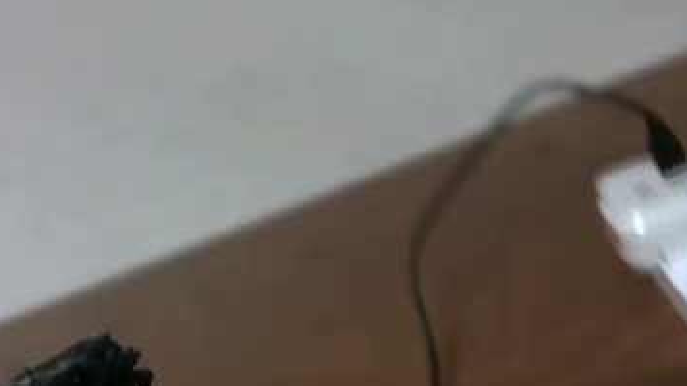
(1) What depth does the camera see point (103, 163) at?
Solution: 25.5 in
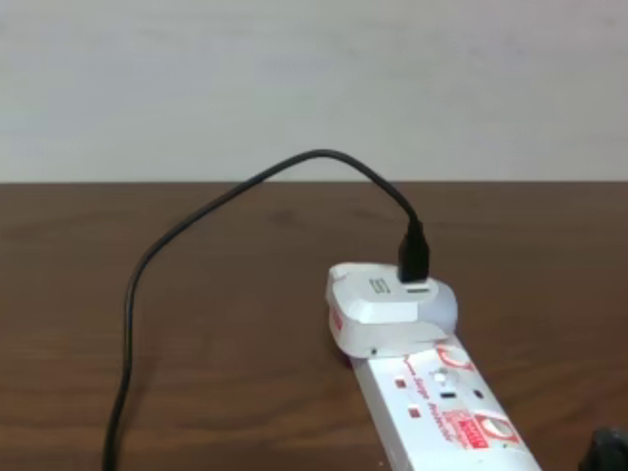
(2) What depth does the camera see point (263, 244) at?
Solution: 19.8 in
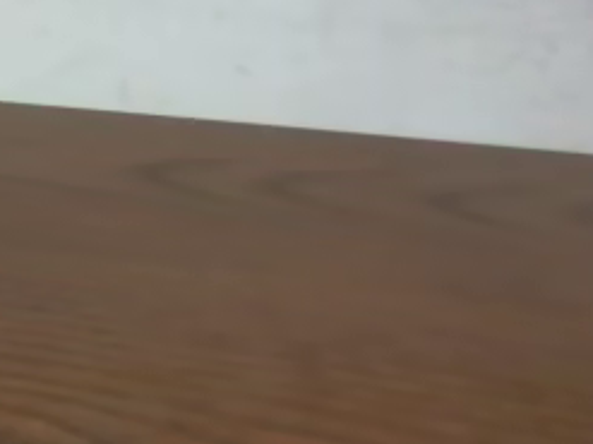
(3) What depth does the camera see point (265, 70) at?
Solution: 23.7 in
